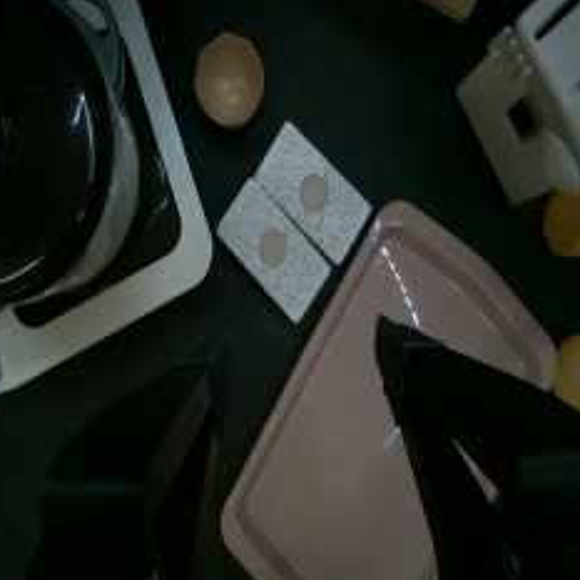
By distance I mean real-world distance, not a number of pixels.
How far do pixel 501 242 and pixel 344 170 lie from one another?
0.128m

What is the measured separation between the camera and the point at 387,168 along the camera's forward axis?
0.981 feet

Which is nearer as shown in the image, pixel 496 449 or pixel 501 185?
pixel 496 449

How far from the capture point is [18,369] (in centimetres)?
24.3

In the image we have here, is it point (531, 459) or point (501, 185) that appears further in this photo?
point (501, 185)

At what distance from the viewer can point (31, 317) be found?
242 millimetres

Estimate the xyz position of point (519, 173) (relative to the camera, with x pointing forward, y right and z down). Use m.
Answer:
(0.273, 0.160, -0.061)

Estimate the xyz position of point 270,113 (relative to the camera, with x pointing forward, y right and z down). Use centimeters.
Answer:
(29.8, -1.5, -10.1)

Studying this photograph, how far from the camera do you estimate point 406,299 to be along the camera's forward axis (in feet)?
0.971

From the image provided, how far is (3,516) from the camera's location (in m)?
0.280

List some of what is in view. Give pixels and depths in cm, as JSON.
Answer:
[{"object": "pink tray", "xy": [387, 451], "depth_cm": 29.1}]

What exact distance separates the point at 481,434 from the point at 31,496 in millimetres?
319

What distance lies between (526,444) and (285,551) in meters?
0.251

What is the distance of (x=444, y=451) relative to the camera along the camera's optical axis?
0.372ft

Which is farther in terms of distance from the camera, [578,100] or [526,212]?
[526,212]

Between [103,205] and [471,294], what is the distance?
0.255 metres

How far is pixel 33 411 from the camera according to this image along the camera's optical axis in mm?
283

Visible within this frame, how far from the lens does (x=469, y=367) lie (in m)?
0.102
